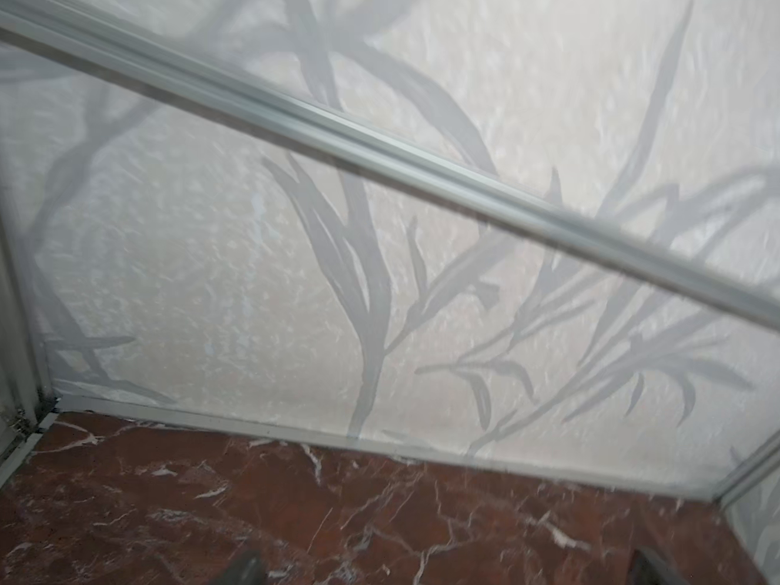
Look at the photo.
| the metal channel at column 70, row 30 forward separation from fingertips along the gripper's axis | 11.8 in |
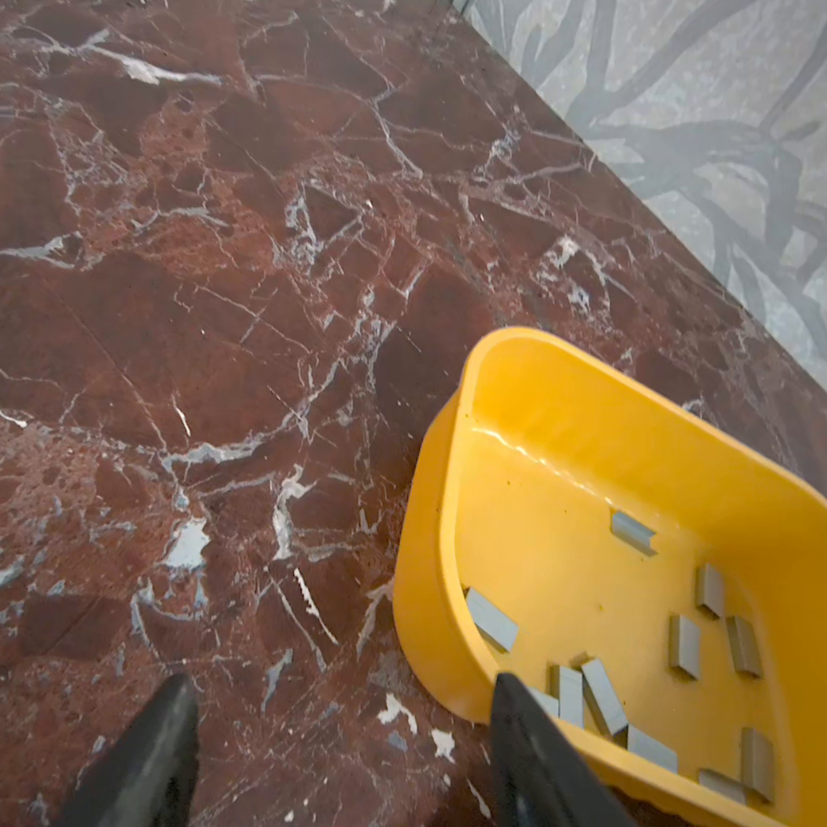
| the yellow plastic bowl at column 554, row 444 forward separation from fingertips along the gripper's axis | 7.5 in |
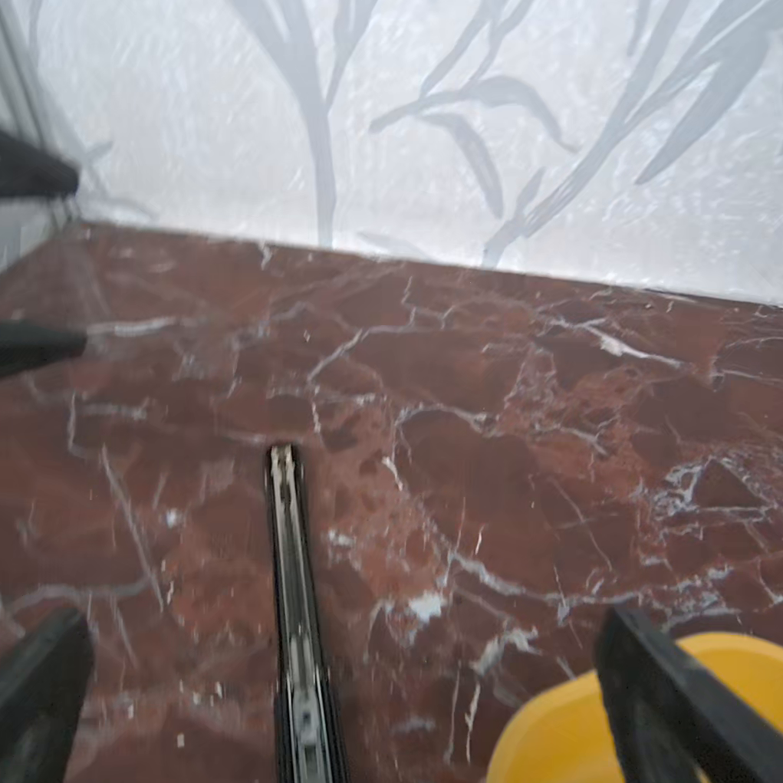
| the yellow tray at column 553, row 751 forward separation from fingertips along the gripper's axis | 2.3 in |
